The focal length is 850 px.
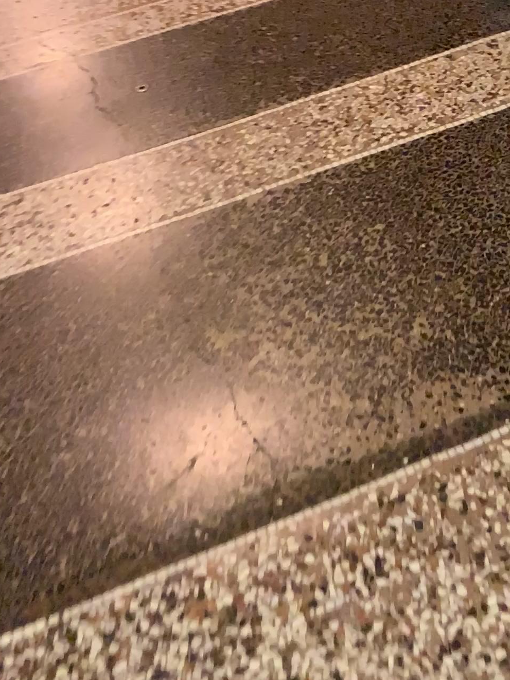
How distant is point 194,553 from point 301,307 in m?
0.51

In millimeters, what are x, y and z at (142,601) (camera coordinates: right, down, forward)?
(-160, 372, 1244)

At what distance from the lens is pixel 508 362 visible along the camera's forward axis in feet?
4.66

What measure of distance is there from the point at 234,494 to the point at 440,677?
40cm

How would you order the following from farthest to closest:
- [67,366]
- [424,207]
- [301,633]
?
[424,207] → [67,366] → [301,633]

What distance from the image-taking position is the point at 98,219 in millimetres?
1829

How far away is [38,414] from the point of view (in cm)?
149

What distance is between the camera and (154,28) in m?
2.38

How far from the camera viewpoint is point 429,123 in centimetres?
190

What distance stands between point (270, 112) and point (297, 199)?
0.35m

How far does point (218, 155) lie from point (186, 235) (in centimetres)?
27

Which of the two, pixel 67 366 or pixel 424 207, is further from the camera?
pixel 424 207

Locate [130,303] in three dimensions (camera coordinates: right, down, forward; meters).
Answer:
(-0.24, -0.07, 1.65)

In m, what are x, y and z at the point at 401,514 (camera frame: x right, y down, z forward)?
(0.22, 0.26, 1.28)

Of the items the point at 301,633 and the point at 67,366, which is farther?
the point at 67,366

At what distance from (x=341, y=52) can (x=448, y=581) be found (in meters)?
1.44

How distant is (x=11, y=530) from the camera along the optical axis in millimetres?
1351

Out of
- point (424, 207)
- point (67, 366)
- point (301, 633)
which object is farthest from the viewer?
point (424, 207)

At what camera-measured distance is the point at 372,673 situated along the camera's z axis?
114 centimetres

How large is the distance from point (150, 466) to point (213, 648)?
12.4 inches

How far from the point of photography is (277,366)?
58.7 inches

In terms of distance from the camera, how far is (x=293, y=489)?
4.37ft
